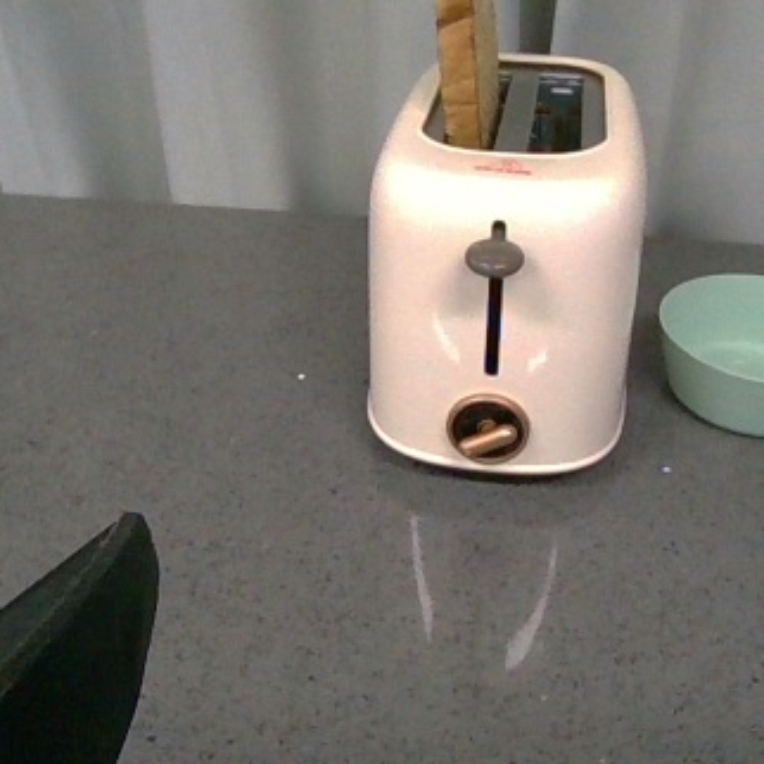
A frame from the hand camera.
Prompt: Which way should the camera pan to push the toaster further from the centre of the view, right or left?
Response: left

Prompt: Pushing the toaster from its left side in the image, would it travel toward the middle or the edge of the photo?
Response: the edge

